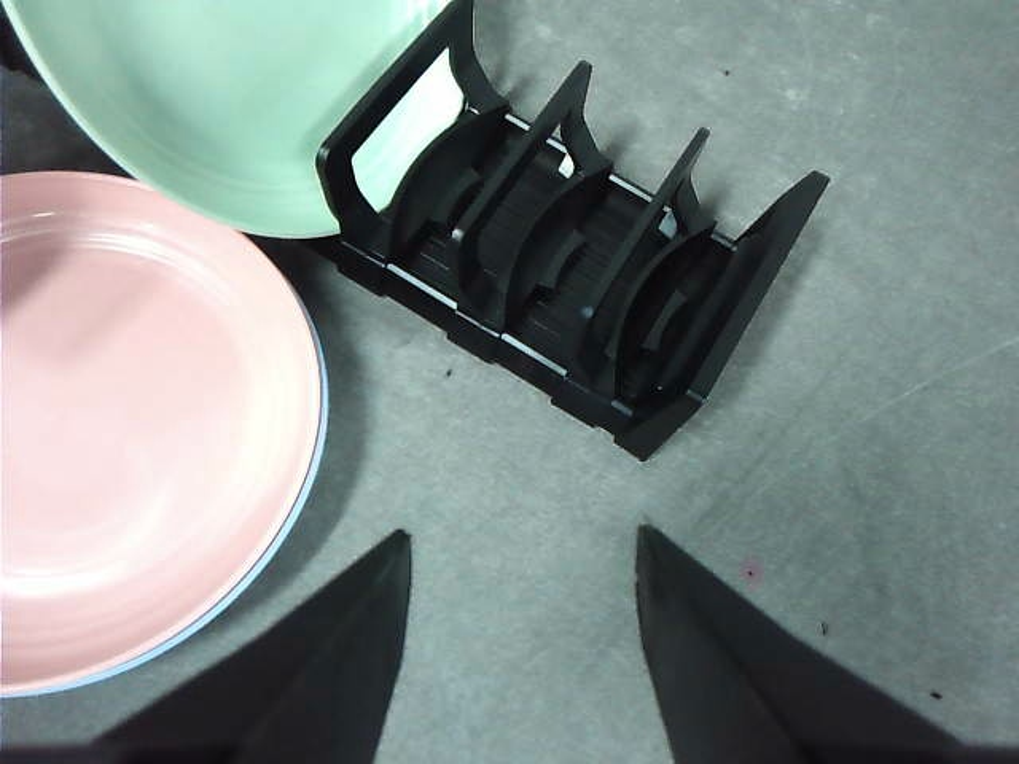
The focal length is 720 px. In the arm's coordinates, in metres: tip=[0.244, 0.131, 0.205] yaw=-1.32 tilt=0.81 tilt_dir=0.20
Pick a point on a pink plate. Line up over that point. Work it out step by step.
Pink plate: at (126, 428)
Spot straight below the gripper: (493, 645)
Error right in the image ~ -0.154 m
Error up in the image ~ 0.080 m
Image right, in the arm's axes = (cos(yaw), sin(yaw)) = (cos(-1.32), sin(-1.32)) = (0.248, -0.969)
Image up, in the arm's axes = (-sin(yaw), cos(yaw)) = (0.969, 0.248)
Move = error right * image right + error up * image up = -0.154 * (0.248, -0.969) + 0.080 * (0.969, 0.248) = (0.039, 0.169) m
New position = tip + move = (0.244, 0.131) + (0.039, 0.169) = (0.283, 0.300) m
Distance to move = sqrt(0.039**2 + 0.169**2) = 0.173 m
Lined up before moving (within 0.02 m)? 0.173 >= 0.02, so no
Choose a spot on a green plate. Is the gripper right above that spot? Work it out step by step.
Green plate: at (222, 96)
Spot straight below the gripper: (493, 645)
Error right in the image ~ -0.119 m
Error up in the image ~ 0.201 m
Image right, in the arm's axes = (cos(yaw), sin(yaw)) = (cos(-1.32), sin(-1.32)) = (0.248, -0.969)
Image up, in the arm's axes = (-sin(yaw), cos(yaw)) = (0.969, 0.248)
Move = error right * image right + error up * image up = -0.119 * (0.248, -0.969) + 0.201 * (0.969, 0.248) = (0.165, 0.165) m
New position = tip + move = (0.244, 0.131) + (0.165, 0.165) = (0.409, 0.296) m
Distance to move = sqrt(0.165**2 + 0.165**2) = 0.233 m
Lined up (within 0.02 m)? 0.233 >= 0.02, so no
